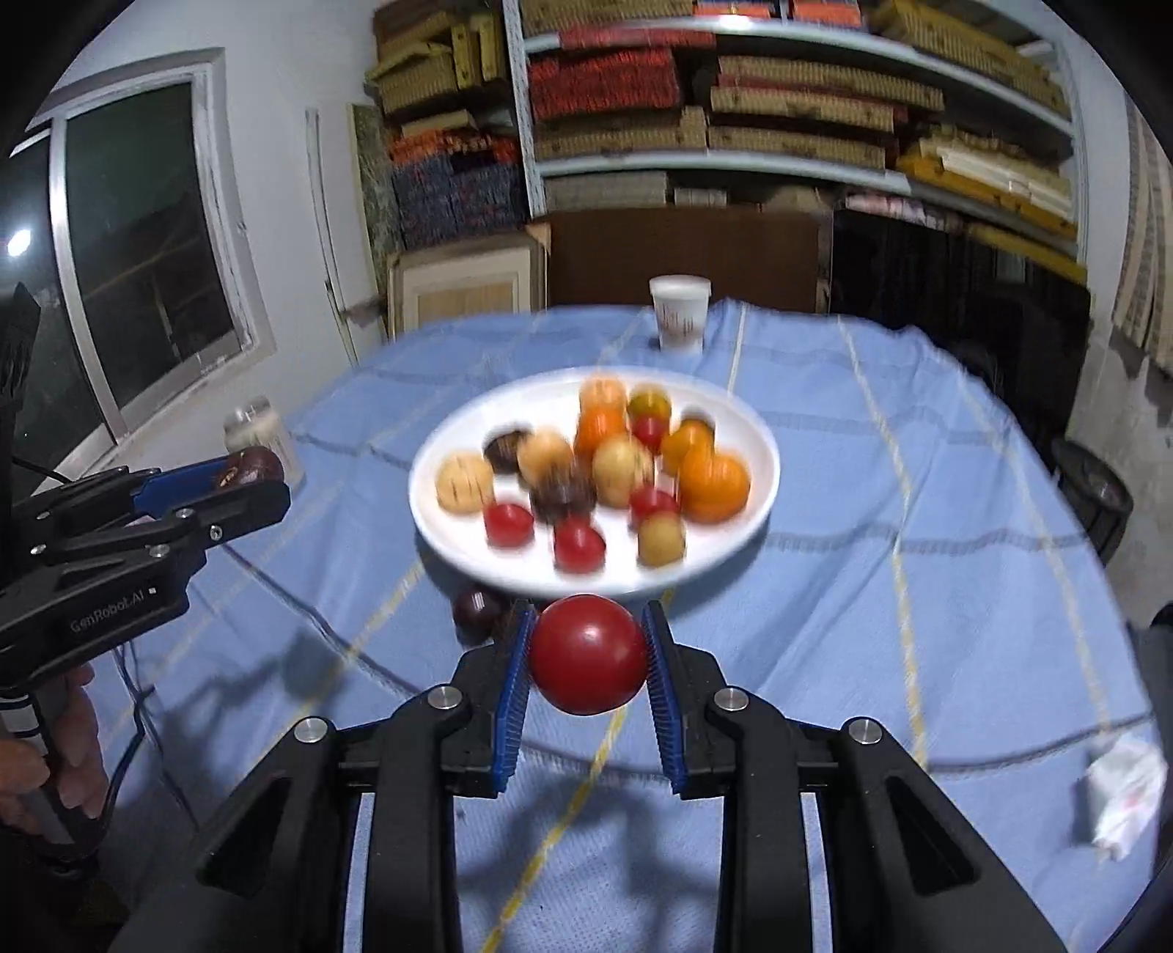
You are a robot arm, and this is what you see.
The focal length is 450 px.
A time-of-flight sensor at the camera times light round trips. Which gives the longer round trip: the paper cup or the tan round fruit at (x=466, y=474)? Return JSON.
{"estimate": "the paper cup"}

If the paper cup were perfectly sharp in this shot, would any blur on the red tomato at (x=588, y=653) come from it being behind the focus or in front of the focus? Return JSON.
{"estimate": "in front of the focus"}

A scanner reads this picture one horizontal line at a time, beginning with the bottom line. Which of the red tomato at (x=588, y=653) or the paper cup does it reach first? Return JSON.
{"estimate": "the red tomato"}

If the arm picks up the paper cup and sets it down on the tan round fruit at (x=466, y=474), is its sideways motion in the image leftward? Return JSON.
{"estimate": "yes"}

